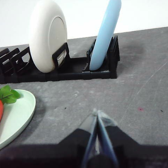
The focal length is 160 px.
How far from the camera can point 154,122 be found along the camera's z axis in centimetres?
26.0

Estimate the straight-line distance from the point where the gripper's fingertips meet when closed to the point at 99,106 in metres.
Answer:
0.199

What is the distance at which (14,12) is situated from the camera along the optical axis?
0.791m

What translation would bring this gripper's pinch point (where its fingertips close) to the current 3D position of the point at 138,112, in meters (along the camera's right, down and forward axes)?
(0.089, 0.028, 0.154)

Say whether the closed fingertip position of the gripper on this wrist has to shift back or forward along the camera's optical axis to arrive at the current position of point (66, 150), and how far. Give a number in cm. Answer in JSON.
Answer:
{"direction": "back", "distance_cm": 7.8}

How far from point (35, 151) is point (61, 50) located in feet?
1.405

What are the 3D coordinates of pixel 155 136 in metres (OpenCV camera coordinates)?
(0.111, 0.081, 0.239)

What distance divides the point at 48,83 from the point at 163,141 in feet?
1.104

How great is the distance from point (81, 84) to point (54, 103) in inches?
3.39

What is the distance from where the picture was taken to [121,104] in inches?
12.49

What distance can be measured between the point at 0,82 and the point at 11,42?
444 mm

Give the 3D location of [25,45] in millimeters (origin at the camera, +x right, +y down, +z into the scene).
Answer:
(-318, -212, 890)

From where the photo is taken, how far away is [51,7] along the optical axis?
14.61 inches

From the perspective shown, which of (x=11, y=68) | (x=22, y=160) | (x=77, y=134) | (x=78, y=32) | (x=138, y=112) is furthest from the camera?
(x=78, y=32)

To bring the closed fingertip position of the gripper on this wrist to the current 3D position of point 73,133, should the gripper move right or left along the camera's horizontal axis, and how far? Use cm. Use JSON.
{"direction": "left", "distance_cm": 1.7}

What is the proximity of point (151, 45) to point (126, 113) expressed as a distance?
33.3 cm

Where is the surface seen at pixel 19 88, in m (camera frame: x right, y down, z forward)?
(-0.186, 0.014, 0.476)

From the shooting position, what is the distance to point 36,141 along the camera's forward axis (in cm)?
29.2

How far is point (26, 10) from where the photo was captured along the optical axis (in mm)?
771

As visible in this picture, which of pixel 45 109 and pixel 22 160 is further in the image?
pixel 45 109

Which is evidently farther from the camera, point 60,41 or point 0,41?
point 0,41

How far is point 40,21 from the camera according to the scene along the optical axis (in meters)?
0.350

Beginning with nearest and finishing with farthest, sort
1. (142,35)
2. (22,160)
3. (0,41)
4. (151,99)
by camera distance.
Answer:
(22,160)
(151,99)
(142,35)
(0,41)

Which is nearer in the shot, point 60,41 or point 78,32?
point 60,41

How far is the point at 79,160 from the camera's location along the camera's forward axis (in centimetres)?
6.2

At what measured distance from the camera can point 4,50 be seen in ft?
1.848

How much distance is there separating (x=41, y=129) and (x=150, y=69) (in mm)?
299
